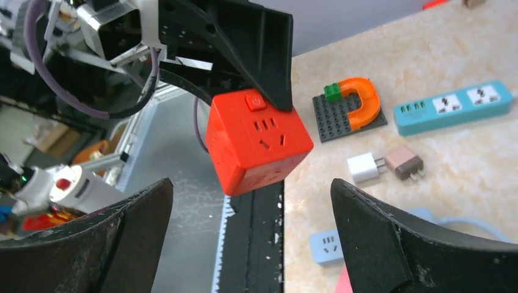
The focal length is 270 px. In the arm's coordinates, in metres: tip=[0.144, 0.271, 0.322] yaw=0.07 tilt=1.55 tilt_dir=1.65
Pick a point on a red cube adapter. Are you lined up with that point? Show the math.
Red cube adapter: at (258, 140)
Where the gripper would land if lowered vertically: (347, 289)
Gap right in the image: about 0.001 m
Gap up in the image: about 0.038 m
Image right, in the arm's axes = (cos(yaw), sin(yaw)) = (cos(0.07), sin(0.07)) = (0.998, 0.070)
Image up, in the arm's axes = (-sin(yaw), cos(yaw)) = (-0.070, 0.998)
Move = gap right * image right + gap up * image up = 0.001 * (0.998, 0.070) + 0.038 * (-0.070, 0.998) = (-0.002, 0.038) m
Target = tip + move = (0.144, 0.271) + (-0.002, 0.038) = (0.142, 0.309) m
Length of the move = sqrt((-0.002)^2 + 0.038^2) = 0.038 m
Lined up (within 0.02 m)? 0.038 >= 0.02, so no
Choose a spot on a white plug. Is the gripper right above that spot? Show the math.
White plug: at (364, 165)
Where the gripper would land if lowered vertically: (347, 289)
Gap right in the image: about 0.070 m
Gap up in the image: about 0.177 m
Image right, in the arm's axes = (cos(yaw), sin(yaw)) = (cos(0.07), sin(0.07)) = (0.998, 0.070)
Image up, in the arm's axes = (-sin(yaw), cos(yaw)) = (-0.070, 0.998)
Move = gap right * image right + gap up * image up = 0.070 * (0.998, 0.070) + 0.177 * (-0.070, 0.998) = (0.057, 0.182) m
Target = tip + move = (0.144, 0.271) + (0.057, 0.182) = (0.201, 0.453) m
Length of the move = sqrt(0.057^2 + 0.182^2) = 0.191 m
Lined up (within 0.02 m)? 0.191 >= 0.02, so no
